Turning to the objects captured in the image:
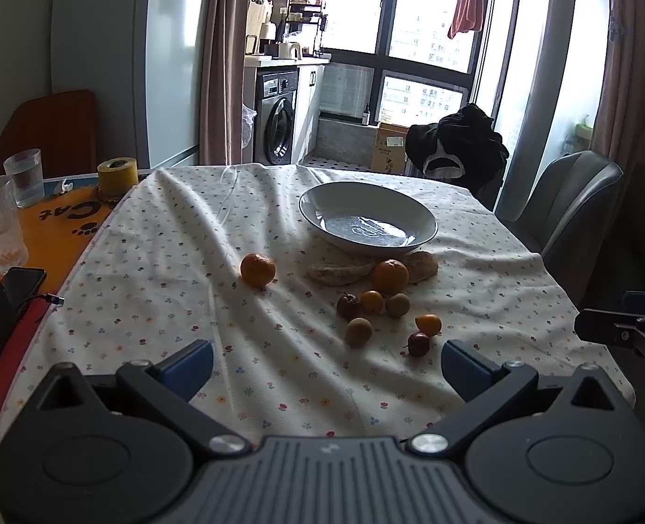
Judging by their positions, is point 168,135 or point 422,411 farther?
point 168,135

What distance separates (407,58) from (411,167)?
1.69 meters

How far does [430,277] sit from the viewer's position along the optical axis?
449 millimetres

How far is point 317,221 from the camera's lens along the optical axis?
49.8 centimetres

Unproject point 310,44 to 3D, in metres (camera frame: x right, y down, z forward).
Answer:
(-0.109, -1.801, 2.471)

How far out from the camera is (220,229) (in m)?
0.48

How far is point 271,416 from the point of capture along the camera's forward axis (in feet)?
0.85

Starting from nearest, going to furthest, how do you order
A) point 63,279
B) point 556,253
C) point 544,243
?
point 63,279 → point 556,253 → point 544,243

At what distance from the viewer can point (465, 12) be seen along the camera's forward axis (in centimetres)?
163.6

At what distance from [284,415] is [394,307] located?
0.560 feet

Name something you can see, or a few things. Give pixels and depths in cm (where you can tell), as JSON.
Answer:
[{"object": "yellow tape roll", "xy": [117, 176], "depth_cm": 53.8}, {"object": "phone", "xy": [0, 308]}, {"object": "white bowl", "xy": [368, 222], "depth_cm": 54.1}, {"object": "flowered tablecloth", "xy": [184, 266], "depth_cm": 40.5}]

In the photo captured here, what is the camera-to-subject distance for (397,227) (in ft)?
1.76

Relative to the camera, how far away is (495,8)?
1.84 meters

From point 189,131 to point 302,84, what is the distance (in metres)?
1.34

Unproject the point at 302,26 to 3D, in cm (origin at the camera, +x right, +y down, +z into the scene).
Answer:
(-17.9, -202.5, 248.3)

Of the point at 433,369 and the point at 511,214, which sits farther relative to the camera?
the point at 511,214

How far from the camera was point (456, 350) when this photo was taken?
122mm

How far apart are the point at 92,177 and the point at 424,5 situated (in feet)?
9.27
